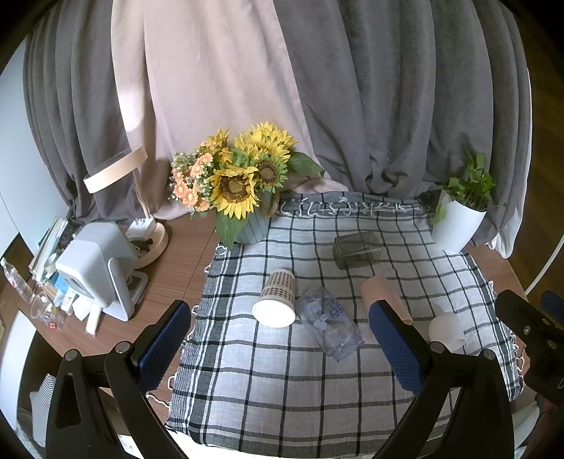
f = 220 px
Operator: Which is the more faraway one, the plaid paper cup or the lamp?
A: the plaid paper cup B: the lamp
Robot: B: the lamp
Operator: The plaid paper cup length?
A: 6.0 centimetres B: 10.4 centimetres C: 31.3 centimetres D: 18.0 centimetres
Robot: B: 10.4 centimetres
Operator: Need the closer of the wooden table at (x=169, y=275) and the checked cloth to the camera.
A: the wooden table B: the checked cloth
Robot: B: the checked cloth
